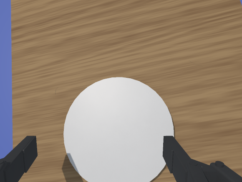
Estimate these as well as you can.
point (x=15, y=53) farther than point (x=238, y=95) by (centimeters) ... 5
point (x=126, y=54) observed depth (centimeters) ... 22
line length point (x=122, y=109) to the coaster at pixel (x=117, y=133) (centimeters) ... 2
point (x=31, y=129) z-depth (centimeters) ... 22
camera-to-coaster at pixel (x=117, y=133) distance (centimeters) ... 20
